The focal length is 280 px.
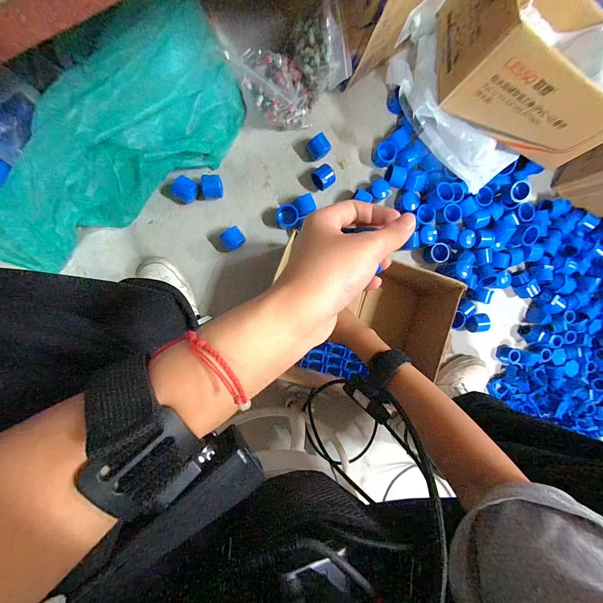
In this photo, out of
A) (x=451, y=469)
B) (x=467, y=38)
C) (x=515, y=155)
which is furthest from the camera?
(x=515, y=155)

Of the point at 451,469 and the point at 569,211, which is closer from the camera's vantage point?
the point at 451,469

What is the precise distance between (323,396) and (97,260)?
48.3cm

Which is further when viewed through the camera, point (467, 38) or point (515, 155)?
point (515, 155)

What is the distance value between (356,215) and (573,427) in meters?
0.762

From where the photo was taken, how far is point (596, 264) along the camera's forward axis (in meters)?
0.593

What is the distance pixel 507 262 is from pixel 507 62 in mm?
348

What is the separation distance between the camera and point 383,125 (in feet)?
1.774

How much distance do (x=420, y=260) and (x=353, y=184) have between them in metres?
0.202

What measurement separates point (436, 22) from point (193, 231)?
0.555 metres

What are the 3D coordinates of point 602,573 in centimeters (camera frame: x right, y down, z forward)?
(18.3, 16.6, 17.0)

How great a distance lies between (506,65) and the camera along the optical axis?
1.206 ft

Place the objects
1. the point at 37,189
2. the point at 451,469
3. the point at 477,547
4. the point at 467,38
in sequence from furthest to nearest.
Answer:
the point at 467,38, the point at 37,189, the point at 451,469, the point at 477,547

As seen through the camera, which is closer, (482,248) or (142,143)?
(142,143)

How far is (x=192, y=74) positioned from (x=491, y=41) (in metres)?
0.405

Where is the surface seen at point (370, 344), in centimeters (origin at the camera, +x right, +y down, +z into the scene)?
(9.3, 5.8, 37.8)

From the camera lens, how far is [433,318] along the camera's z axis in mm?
504

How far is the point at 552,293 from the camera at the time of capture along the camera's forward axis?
58.5cm

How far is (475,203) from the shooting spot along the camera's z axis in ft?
1.807

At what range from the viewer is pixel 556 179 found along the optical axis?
0.593 metres

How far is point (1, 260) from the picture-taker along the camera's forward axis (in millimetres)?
443

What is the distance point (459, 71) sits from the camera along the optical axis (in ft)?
1.341

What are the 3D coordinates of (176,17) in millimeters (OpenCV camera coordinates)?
(-163, -371, 364)
